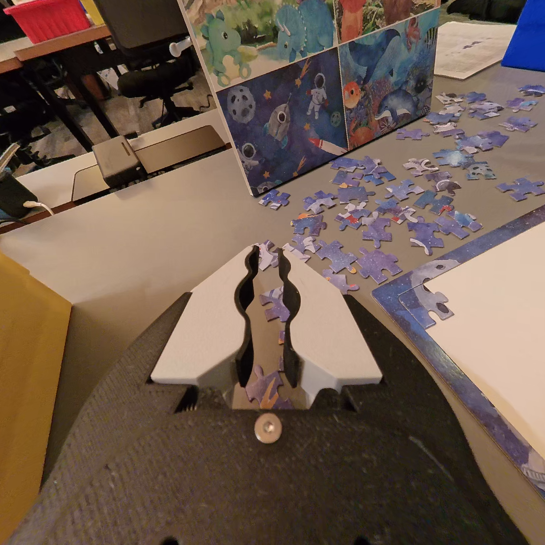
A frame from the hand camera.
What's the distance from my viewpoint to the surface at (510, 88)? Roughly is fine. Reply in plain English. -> It's 0.35m away.
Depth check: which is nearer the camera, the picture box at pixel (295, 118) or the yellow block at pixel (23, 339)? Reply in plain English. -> The yellow block is closest.
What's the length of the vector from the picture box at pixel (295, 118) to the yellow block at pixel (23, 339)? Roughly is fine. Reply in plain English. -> Somewhere around 0.33m.
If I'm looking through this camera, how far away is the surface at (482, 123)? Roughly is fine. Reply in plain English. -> It's roughly 0.31m from the lens.
